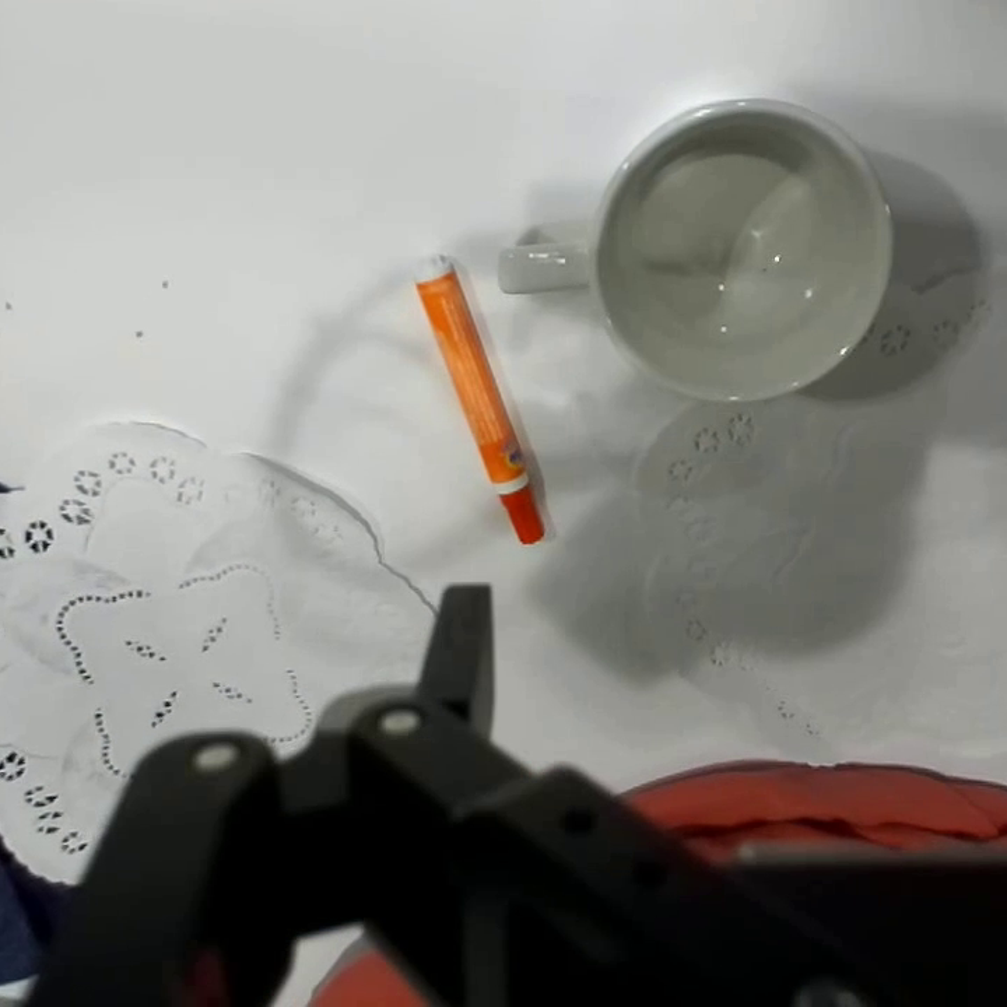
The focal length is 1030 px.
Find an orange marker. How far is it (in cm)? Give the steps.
Position in the image: (483, 400)
Edge pixels: (427, 257), (535, 542)
Size in pixels = sqrt((535 - 427)^2 + (542 - 257)^2) = 305 px
Physical size ≈ 13.4 cm
Depth = focal length * physical size / size in pixels = 1030 * 13.4 / 305 = 45.3 cm
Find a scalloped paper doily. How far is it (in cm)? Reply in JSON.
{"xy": [158, 631], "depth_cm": 48.2}
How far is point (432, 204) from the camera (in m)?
0.405
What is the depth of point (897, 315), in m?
0.421
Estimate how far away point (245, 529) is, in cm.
46.7
